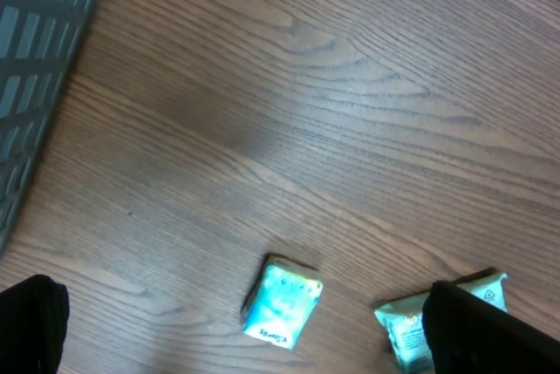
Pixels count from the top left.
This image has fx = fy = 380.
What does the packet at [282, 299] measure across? Around 5.5 centimeters
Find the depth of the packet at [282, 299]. Around 33.8 centimeters
